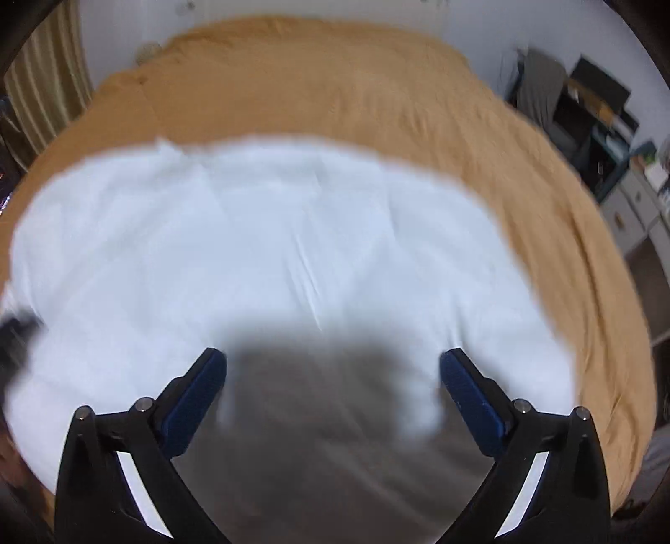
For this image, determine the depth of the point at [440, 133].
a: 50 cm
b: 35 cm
b
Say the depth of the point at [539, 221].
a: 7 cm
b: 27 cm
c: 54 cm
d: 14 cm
b
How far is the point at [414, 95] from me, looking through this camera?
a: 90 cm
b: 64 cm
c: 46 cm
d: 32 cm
c
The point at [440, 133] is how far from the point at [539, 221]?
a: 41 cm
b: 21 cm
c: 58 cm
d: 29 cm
b
